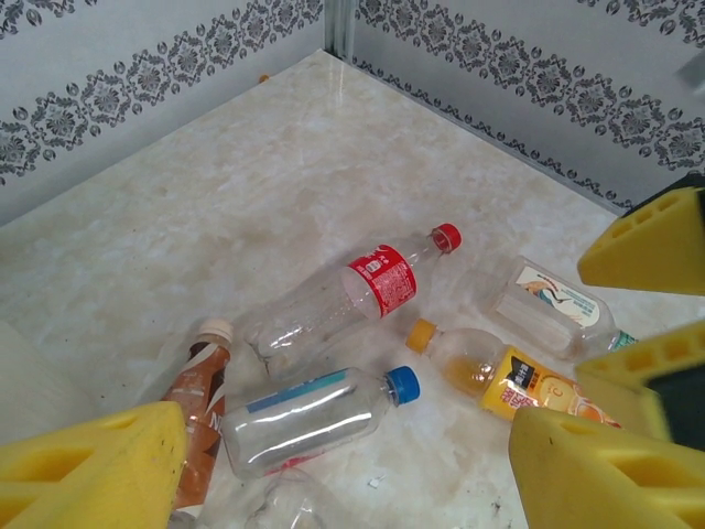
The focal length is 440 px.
Operator: Suppose the brown bottle at (198, 397) leans over sideways onto the red-labelled bottle at (364, 289). Which side of the brown bottle at (198, 397) should be propped, left or right, camera's view?
Robot: right
Operator: Turn the picture upside down. Is the brown bottle at (198, 397) now to the left or right of the orange juice bottle at (501, 375)?
Robot: right
Operator: To place a cup beside the red-labelled bottle at (364, 289) on the side away from the orange juice bottle at (501, 375), should it go right or left of the red-labelled bottle at (364, 289) in the image?
Robot: left
Operator: If fog creeps into the image from the bottom edge, which of the brown bottle at (198, 397) or the red-labelled bottle at (364, 289) is swallowed first?
Robot: the brown bottle
